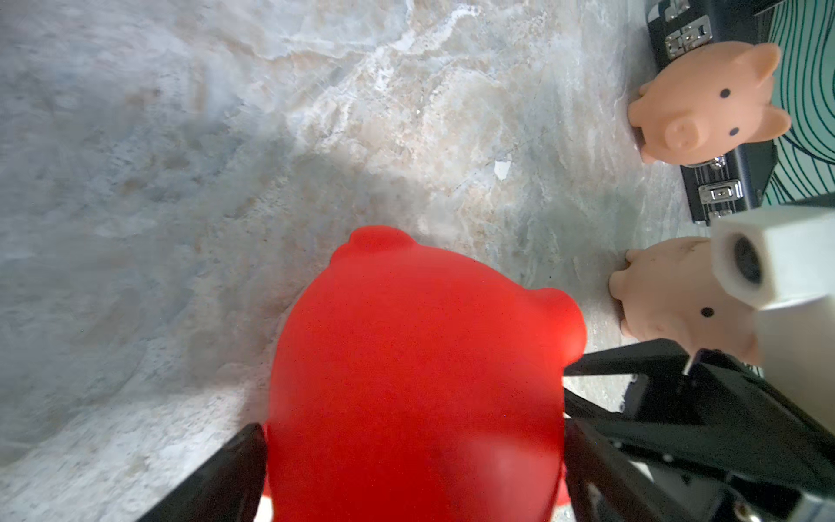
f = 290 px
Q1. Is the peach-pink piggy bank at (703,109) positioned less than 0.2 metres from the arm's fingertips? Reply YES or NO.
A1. NO

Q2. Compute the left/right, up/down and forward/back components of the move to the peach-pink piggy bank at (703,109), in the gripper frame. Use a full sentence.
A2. Using the gripper's own axes, the move from the fingertips to the peach-pink piggy bank at (703,109) is 0.285 metres right, 0.087 metres up and 0.257 metres forward.

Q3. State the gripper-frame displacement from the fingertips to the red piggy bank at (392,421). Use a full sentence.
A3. In the end effector's own frame, reaching the red piggy bank at (392,421) takes a move of 0.005 metres left, 0.018 metres up and 0.009 metres back.

